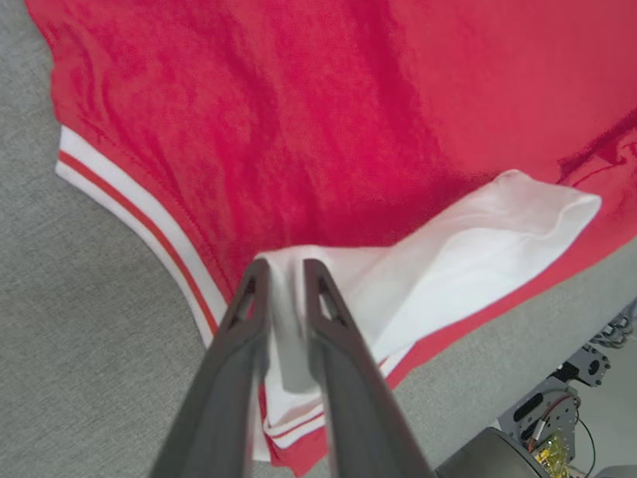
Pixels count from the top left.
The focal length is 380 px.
What's the camera's distance to the white sleeve at (x=476, y=248) (inches)?
5.2
Out of the surface at (x=156, y=311) and the surface at (x=470, y=166), which is closer in?
surface at (x=156, y=311)
How far off is the surface at (x=452, y=292) from whoever took this picture (inches)?
5.0
